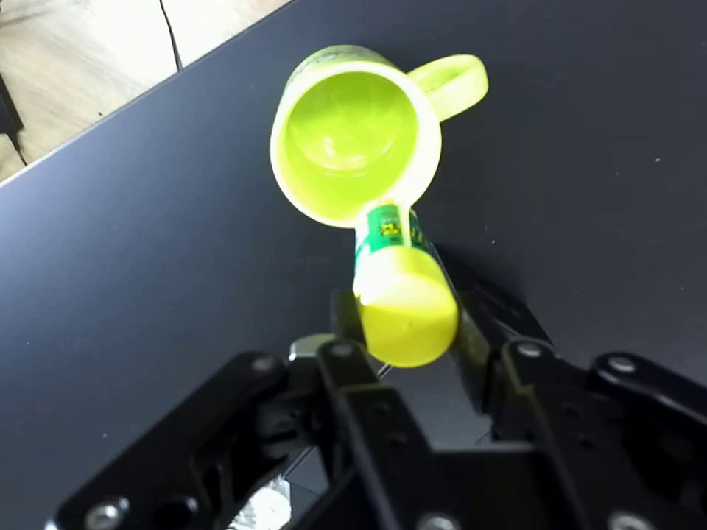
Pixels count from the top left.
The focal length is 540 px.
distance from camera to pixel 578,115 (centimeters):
37.4
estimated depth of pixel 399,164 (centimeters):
30.8
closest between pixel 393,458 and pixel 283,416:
pixel 393,458
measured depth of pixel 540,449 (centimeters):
9.7
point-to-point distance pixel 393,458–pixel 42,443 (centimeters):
50.3
